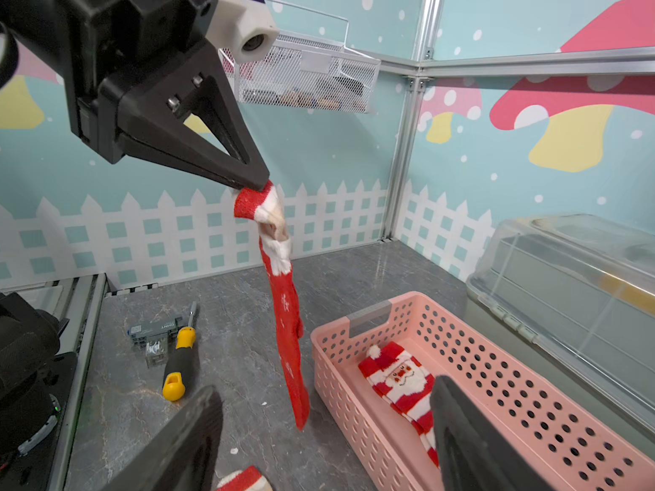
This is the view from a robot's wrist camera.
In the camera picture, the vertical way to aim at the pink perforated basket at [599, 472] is down.
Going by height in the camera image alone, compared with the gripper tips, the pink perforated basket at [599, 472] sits lower.
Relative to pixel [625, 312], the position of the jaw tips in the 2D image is lower.
